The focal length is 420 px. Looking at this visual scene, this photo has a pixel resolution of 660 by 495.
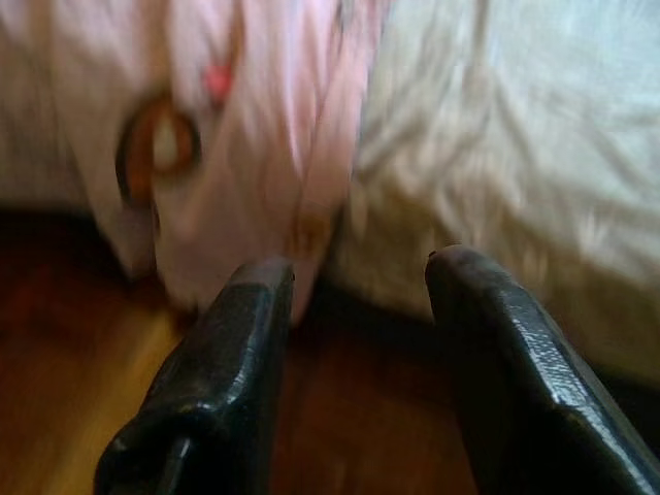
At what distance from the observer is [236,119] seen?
0.477m

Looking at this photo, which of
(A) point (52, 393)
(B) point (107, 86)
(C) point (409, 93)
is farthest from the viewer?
(A) point (52, 393)

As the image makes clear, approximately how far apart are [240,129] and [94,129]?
169mm

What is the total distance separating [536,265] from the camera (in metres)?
0.484

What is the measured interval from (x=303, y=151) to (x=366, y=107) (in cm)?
10.6

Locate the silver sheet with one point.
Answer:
(516, 135)

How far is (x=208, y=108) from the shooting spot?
0.475 meters

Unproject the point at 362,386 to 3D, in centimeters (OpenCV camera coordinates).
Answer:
(7.5, 29.3, 84.9)

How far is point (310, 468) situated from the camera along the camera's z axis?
804 mm

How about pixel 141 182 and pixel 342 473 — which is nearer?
pixel 141 182

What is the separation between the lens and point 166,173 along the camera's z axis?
0.494 metres

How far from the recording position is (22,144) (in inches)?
19.90

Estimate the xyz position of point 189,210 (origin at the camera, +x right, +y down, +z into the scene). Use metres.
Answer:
(-0.173, -0.042, 0.522)

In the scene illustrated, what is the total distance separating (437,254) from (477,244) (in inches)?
16.62

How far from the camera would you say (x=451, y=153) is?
0.508m

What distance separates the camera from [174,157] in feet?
1.572

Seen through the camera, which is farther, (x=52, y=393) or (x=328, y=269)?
(x=52, y=393)

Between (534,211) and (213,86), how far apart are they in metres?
0.409
